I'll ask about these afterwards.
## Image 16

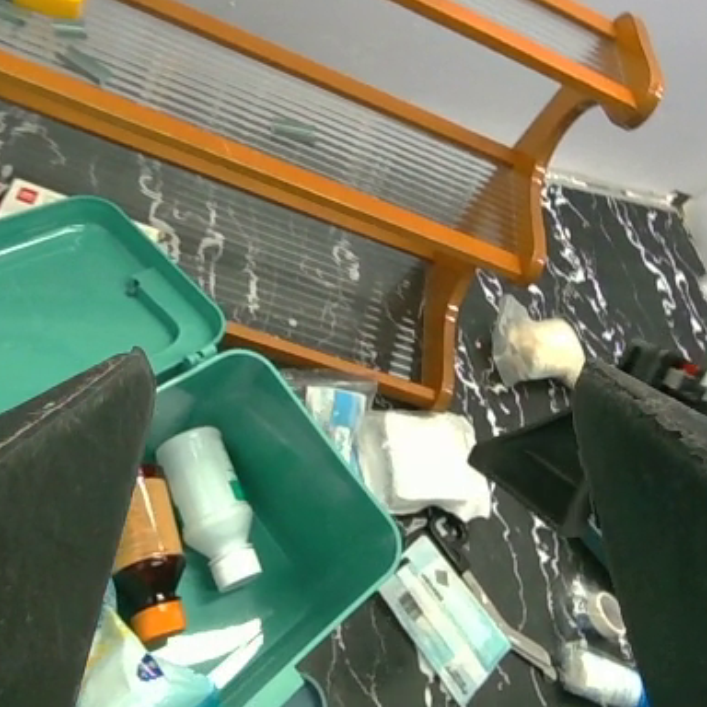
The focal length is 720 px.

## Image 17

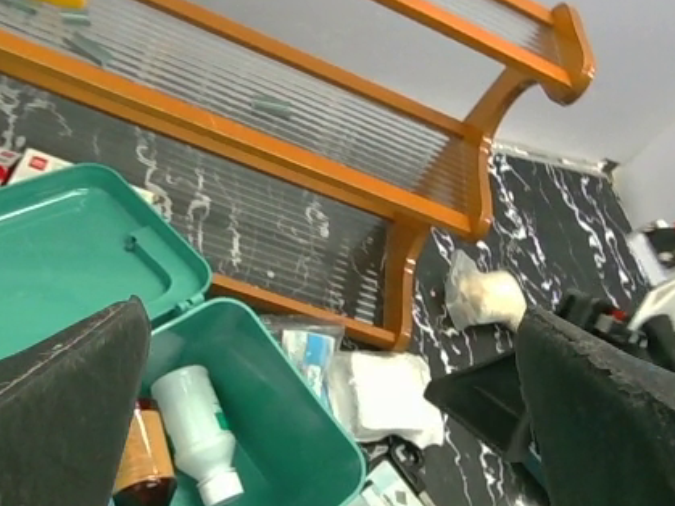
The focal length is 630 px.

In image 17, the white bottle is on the left.
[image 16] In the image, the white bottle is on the left.
